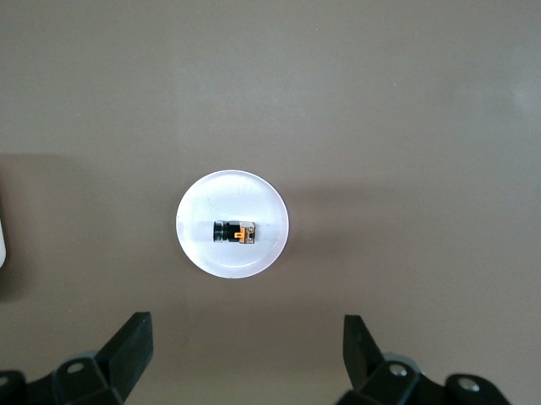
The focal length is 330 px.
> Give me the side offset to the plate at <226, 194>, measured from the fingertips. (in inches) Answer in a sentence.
My estimate is 2.5 in to the left.
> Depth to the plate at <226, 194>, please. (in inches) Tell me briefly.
Around 21.5 in.
